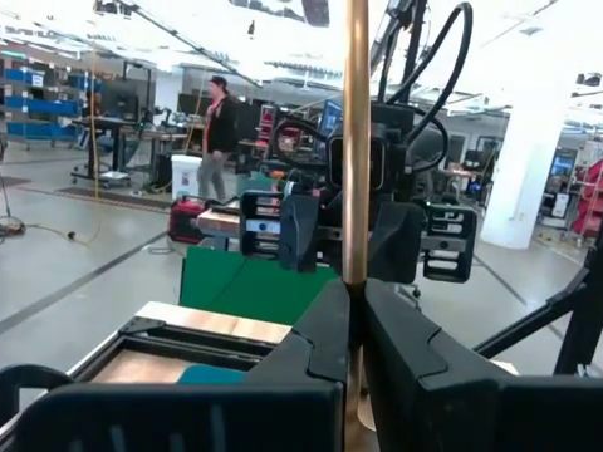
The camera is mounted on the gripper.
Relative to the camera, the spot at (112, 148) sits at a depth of 565.4 centimetres.
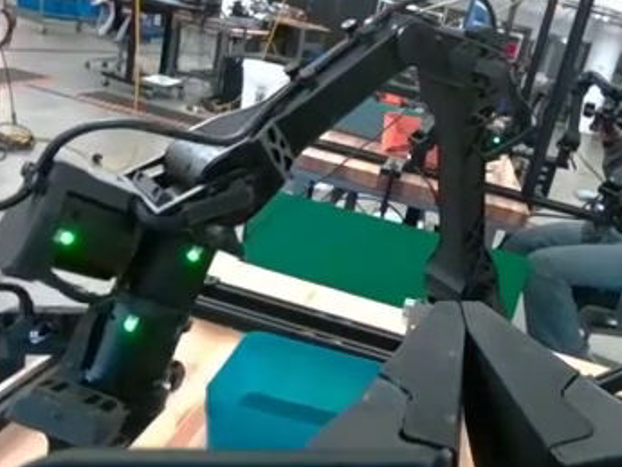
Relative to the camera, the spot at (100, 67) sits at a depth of 555.4 centimetres.
